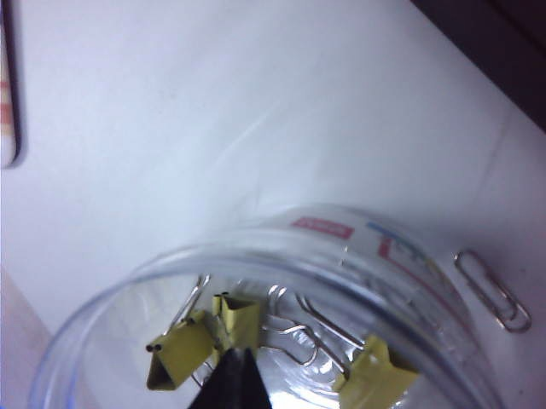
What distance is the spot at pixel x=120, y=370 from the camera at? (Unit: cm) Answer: Somewhere near 16.1 centimeters.
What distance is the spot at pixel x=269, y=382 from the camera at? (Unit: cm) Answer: Somewhere near 13.7 centimeters.
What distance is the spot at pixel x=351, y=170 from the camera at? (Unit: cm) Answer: Somewhere near 11.9 centimeters.
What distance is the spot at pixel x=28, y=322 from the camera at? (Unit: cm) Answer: Somewhere near 25.4 centimeters.
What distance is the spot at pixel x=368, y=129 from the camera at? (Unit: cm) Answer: Somewhere near 11.6 centimeters.
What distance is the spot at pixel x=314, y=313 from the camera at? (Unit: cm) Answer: Somewhere near 12.7 centimeters.
